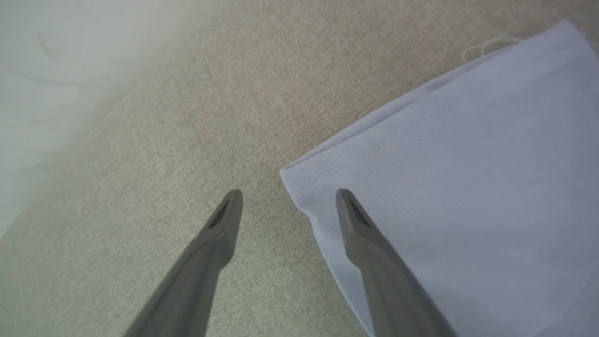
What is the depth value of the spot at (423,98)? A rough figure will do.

12 cm.

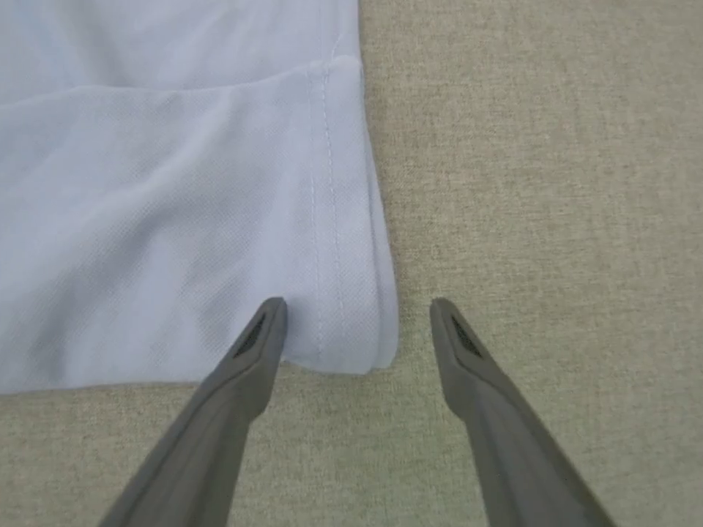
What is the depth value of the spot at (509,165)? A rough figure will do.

14 cm.

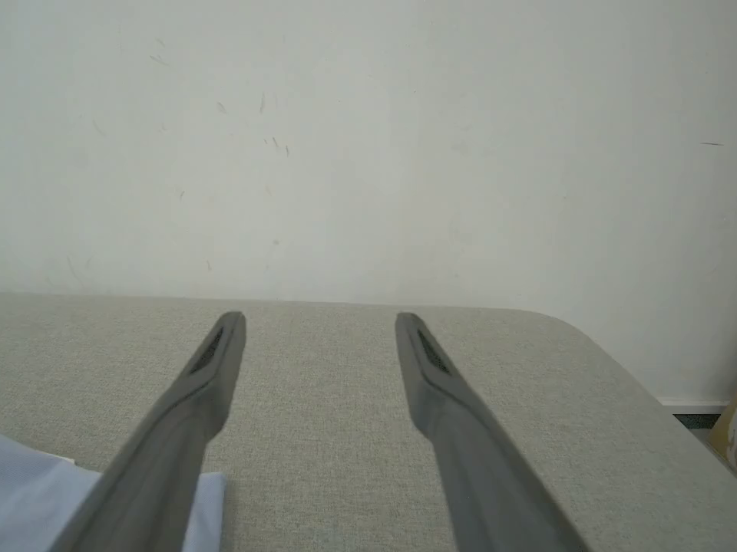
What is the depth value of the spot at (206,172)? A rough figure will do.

57 cm.

